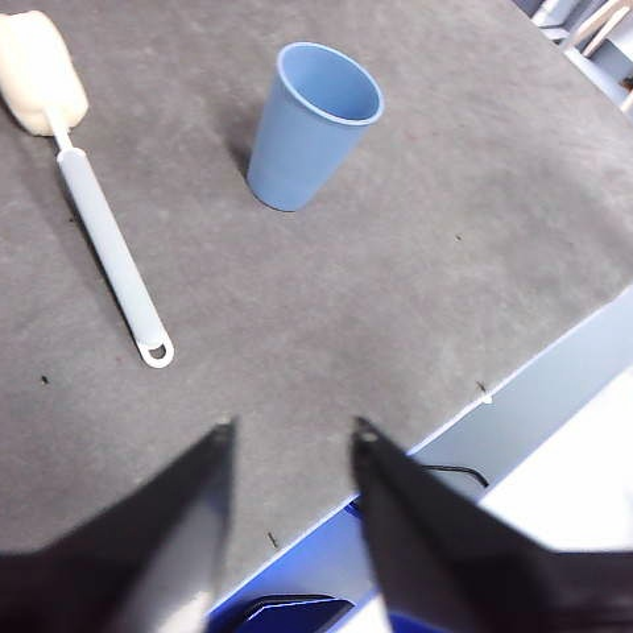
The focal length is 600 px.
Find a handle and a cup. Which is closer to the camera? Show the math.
Handle: pixel (124, 277), depth ≈ 38.0 cm
Cup: pixel (332, 86), depth ≈ 47.3 cm
Depths: 38.0 < 47.3
Closer: handle
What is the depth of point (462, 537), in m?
0.082
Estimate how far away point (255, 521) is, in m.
0.346
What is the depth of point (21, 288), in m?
0.367
